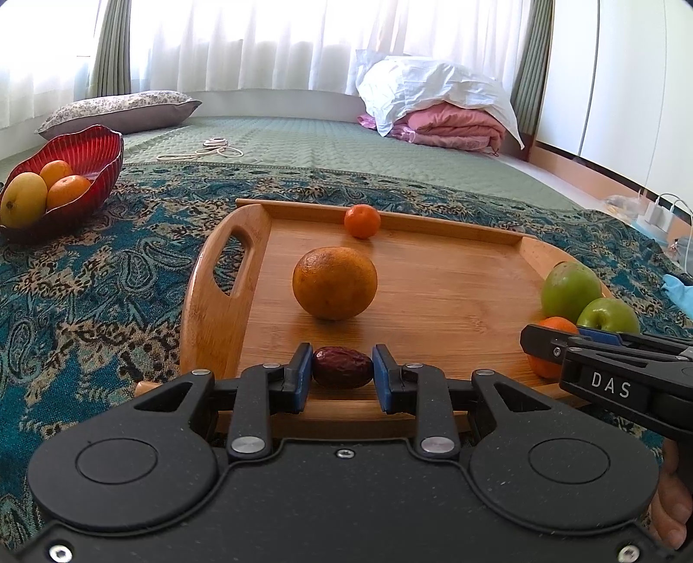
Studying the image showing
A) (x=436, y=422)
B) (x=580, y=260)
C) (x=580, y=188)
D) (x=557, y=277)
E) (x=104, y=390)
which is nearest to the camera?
(x=436, y=422)

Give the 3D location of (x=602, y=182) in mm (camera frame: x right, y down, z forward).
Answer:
(1080, -376, 993)

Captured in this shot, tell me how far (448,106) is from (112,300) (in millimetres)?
1369

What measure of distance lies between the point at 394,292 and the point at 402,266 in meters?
0.044

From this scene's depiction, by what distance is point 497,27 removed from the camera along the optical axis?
1.245 metres

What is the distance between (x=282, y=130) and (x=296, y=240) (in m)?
0.914

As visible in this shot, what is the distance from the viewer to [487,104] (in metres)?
1.165

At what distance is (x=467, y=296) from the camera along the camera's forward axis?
25.8 cm

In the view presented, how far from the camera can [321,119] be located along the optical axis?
4.896ft

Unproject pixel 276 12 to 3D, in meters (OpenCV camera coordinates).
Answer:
(-0.320, -1.241, 1.144)

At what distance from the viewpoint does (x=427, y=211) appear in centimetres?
45.0

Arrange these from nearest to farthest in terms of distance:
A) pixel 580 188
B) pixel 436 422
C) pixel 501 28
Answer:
pixel 436 422 < pixel 580 188 < pixel 501 28

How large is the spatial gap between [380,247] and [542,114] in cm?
166.3

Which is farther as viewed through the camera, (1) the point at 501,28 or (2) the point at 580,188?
(1) the point at 501,28

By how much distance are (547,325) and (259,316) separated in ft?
0.619

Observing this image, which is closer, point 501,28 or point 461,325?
point 461,325

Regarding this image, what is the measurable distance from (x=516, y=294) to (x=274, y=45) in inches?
61.15

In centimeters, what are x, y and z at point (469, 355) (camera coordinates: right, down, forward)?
(8.3, 5.5, 19.8)

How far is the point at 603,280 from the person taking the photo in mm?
344

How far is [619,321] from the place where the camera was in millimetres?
165

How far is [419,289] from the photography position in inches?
10.15

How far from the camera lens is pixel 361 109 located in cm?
149.0

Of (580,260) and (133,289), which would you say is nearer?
(133,289)
